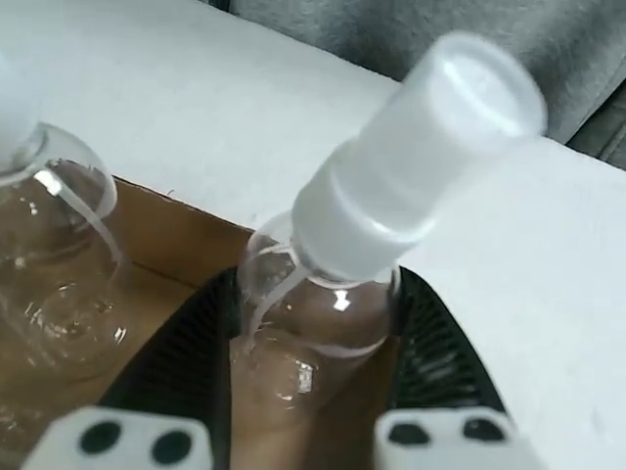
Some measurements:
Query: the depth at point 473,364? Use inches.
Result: 3.7in
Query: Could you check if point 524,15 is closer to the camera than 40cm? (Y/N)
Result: Y
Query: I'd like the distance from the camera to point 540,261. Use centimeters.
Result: 20.1cm
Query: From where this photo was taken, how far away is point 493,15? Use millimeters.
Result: 262mm
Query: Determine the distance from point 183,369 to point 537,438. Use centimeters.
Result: 13.5cm
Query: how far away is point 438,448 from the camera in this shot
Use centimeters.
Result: 7.2cm
